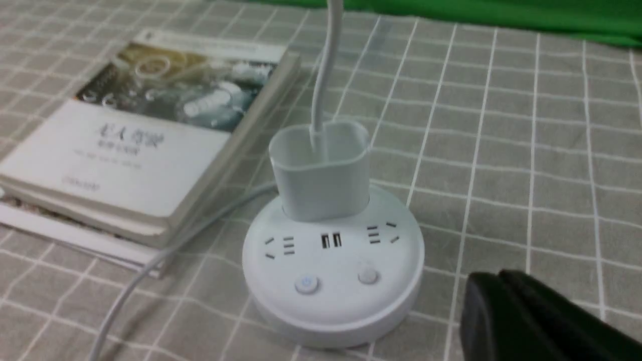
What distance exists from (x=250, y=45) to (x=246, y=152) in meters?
0.13

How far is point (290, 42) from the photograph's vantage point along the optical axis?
0.57 meters

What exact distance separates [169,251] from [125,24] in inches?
16.00

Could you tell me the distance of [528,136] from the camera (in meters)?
0.44

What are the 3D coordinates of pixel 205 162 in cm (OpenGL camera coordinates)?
(-9.7, 2.0, -38.7)

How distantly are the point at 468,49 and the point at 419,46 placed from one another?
5.7 cm

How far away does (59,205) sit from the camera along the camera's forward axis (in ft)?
1.24

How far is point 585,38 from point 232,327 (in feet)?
1.67

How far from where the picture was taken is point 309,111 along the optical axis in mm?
481

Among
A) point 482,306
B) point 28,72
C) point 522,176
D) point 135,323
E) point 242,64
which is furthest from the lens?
point 28,72

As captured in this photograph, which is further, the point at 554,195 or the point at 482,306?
the point at 554,195

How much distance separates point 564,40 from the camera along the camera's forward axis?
21.21 inches

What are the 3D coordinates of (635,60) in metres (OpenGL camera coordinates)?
(0.349, 0.139, -0.504)

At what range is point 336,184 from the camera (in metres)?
0.32

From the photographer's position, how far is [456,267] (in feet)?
1.13

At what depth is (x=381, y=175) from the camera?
415mm

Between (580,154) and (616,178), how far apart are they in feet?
0.12

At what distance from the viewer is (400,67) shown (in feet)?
1.72

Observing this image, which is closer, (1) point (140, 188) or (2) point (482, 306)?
(2) point (482, 306)

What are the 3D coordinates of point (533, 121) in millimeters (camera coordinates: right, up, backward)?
(210, 64, -450)

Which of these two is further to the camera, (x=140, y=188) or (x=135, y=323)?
(x=140, y=188)

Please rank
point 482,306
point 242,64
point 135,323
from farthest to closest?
point 242,64
point 135,323
point 482,306

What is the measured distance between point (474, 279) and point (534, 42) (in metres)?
0.52
